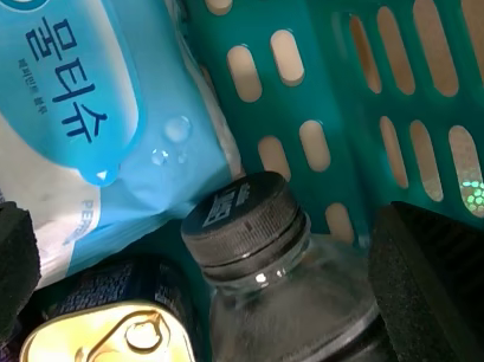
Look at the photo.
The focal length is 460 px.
[request] If this photo were flipped left-to-right, would the dark cap located at (250,222) be to the right or left of the wipes packet located at (28,76)?
[reply] left
[request] If a person described the dark cap located at (250,222) as being to the left of the wipes packet located at (28,76) here, did they make an error?
[reply] yes
